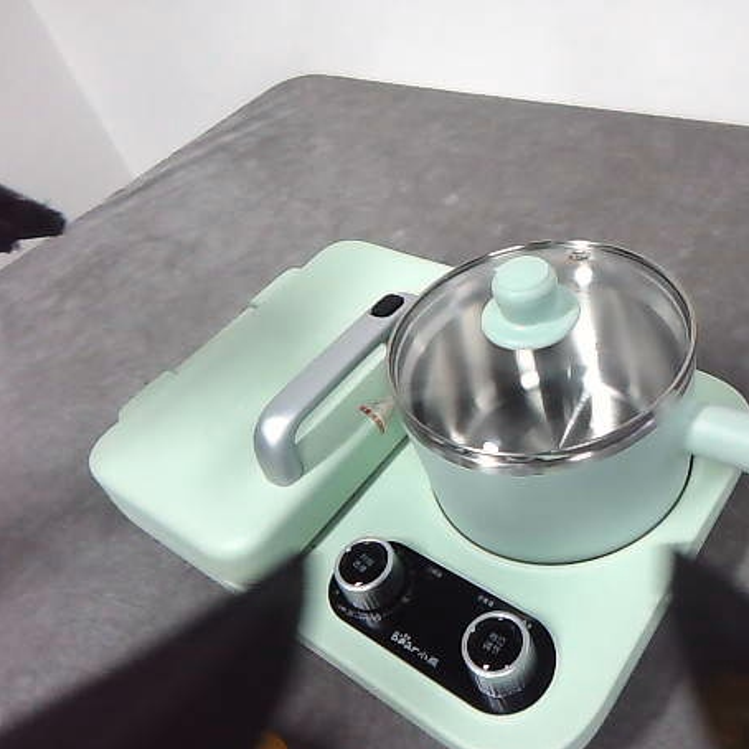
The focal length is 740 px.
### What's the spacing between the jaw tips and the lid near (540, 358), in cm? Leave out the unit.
24.0

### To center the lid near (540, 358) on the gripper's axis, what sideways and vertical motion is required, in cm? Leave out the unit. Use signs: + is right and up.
(2.6, -4.2)

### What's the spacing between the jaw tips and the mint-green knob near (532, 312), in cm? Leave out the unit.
24.0

